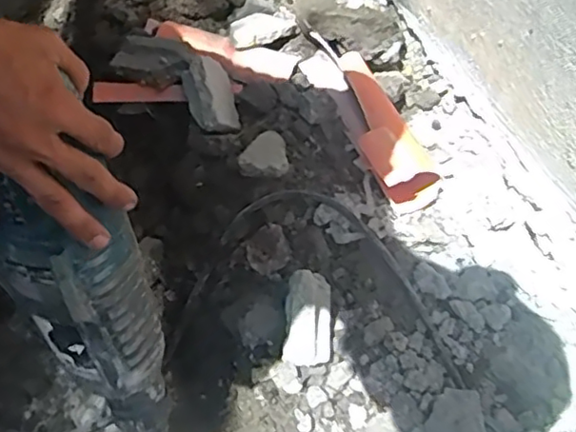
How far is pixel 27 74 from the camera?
1.129 feet

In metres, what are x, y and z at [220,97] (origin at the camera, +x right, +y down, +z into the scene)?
(-0.080, -0.140, 0.729)

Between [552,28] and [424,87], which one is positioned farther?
[424,87]

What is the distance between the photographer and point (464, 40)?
0.67 m

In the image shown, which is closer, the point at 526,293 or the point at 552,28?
the point at 552,28

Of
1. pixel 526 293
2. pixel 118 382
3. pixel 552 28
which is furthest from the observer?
pixel 526 293

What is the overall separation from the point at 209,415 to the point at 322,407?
0.510ft

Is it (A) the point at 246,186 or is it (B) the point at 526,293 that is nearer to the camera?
(B) the point at 526,293

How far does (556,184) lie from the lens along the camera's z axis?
1.979 feet

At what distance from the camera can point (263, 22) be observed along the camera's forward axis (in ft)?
2.65

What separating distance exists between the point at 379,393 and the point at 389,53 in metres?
0.40

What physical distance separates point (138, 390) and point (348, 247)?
260 millimetres

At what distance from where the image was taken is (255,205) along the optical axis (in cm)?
68.1

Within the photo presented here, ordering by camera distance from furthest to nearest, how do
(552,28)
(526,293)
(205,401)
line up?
(205,401), (526,293), (552,28)

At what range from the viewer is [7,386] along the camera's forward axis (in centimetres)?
69.2

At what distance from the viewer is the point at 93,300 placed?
0.43m

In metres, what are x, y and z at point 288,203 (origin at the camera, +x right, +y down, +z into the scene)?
(0.000, -0.014, 0.672)

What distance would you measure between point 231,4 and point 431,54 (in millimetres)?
275

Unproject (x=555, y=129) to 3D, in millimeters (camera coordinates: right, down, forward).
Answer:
(249, -80, 577)

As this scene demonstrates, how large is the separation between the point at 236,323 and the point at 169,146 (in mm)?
251

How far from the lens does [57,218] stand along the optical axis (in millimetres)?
382

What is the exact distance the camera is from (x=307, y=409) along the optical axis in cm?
57.6

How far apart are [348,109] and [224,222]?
0.20 meters
